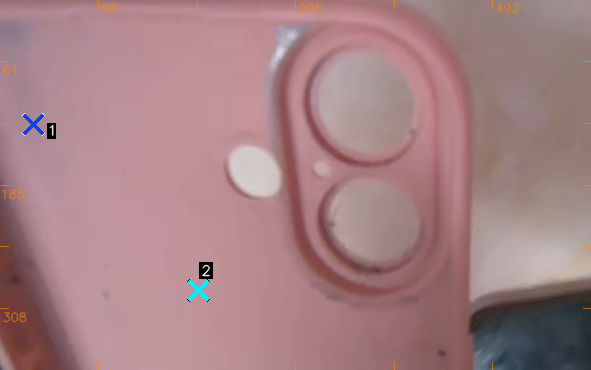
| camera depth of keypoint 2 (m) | 0.10 |
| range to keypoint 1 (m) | 0.10 |
